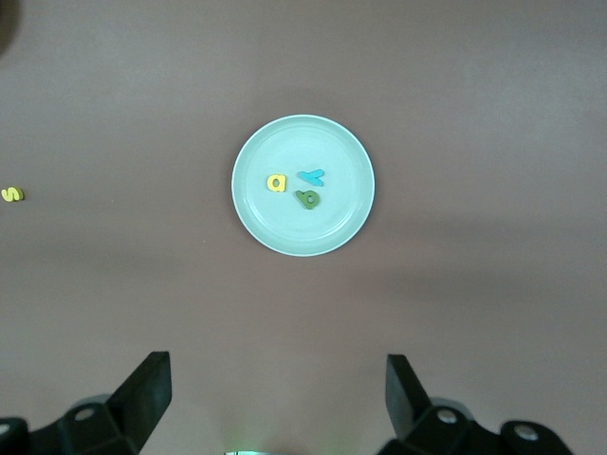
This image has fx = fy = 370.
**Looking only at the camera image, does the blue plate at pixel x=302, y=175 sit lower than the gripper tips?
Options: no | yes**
no

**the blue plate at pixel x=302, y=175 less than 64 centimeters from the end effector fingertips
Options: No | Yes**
Yes

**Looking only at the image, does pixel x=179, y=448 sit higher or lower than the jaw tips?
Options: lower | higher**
lower

